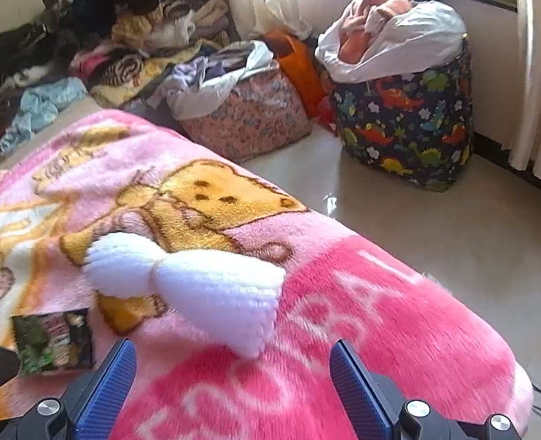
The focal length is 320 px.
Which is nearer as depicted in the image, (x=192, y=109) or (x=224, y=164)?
(x=224, y=164)

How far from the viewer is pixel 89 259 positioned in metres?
0.211

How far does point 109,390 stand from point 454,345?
186 mm

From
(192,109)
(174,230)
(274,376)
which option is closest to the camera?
(274,376)

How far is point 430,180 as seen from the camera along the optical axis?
975 mm

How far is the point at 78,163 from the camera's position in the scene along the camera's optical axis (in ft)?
1.499

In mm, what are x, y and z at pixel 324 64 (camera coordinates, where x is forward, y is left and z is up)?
(908, -180, 496)

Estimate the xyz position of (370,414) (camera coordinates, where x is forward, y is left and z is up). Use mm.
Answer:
(73, -30, -53)

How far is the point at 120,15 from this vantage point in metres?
1.174

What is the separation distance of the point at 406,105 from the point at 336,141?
51.6 cm

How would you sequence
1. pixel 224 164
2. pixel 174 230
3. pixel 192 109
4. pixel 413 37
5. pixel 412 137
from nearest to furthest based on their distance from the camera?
pixel 174 230, pixel 224 164, pixel 413 37, pixel 412 137, pixel 192 109

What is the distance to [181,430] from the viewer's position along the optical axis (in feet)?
0.464

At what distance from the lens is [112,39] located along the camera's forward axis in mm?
1224

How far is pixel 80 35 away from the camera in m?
1.136

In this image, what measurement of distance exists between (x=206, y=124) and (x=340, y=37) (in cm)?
61.8

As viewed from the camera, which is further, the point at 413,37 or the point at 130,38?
the point at 130,38

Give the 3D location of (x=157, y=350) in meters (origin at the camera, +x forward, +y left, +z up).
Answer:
(0.186, 0.074, -0.086)

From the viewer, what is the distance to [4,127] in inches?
38.42

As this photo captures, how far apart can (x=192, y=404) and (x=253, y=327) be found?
0.058 m

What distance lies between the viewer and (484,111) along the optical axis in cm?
94.5

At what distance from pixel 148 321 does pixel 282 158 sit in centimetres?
114.9

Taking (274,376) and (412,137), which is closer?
(274,376)

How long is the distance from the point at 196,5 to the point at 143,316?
166.0cm
